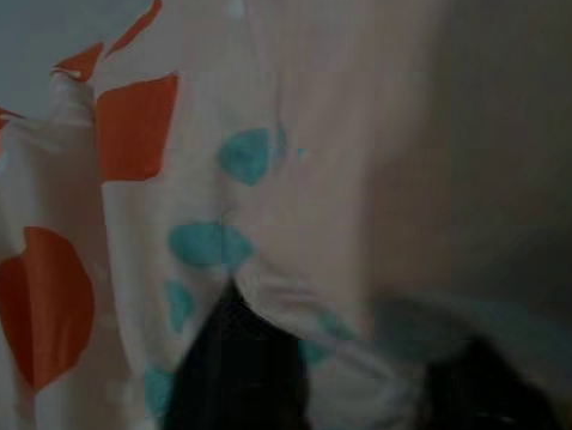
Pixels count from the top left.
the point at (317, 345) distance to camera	7.8 centimeters.
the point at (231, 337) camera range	7.7 centimeters.
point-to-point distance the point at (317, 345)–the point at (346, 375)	0.7 centimeters.
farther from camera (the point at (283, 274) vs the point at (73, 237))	The point at (73, 237).
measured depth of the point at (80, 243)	11.6 centimeters.
